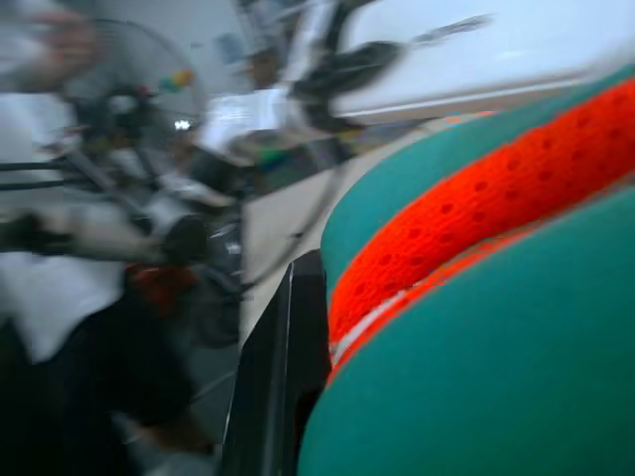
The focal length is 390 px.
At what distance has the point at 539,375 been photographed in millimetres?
45

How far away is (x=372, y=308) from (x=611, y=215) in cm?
3.4

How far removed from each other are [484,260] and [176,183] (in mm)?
386

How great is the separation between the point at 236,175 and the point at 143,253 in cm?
12.2

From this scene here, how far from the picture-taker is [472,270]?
0.053 metres

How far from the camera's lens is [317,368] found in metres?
0.061

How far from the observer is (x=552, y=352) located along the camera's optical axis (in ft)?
0.148

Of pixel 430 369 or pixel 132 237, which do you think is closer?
pixel 430 369

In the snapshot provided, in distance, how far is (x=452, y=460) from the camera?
0.148 feet

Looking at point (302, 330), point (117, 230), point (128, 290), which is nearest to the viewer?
point (302, 330)

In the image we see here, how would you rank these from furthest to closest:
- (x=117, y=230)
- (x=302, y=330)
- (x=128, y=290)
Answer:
(x=128, y=290) → (x=117, y=230) → (x=302, y=330)

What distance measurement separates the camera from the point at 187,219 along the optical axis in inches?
15.41

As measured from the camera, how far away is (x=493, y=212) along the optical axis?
0.060 m

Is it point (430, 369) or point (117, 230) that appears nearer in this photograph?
point (430, 369)

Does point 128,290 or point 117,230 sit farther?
point 128,290

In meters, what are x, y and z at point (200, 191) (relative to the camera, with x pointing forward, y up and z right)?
(0.393, 0.046, -0.112)

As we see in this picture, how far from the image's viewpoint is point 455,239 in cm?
6.0

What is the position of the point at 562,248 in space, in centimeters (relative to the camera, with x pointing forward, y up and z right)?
(4.9, -0.1, 3.2)

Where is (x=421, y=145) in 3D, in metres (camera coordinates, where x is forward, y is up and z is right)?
(0.075, 0.018, 0.021)

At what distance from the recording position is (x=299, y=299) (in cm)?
7.0

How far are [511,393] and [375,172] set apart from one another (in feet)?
0.164
